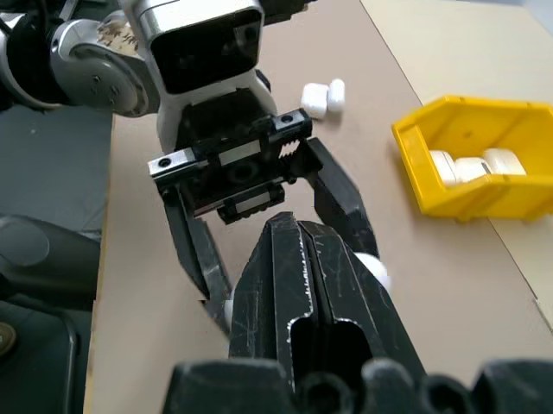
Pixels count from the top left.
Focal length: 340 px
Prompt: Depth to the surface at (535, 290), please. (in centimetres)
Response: From the lens, the surface at (535, 290) is about 32.4 cm away.

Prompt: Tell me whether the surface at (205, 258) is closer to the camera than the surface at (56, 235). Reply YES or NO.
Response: YES

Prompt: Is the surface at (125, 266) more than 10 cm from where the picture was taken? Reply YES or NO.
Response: YES

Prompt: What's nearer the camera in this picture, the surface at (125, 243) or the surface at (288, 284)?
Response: Between the surface at (125, 243) and the surface at (288, 284), the one closer to the camera is the surface at (288, 284).

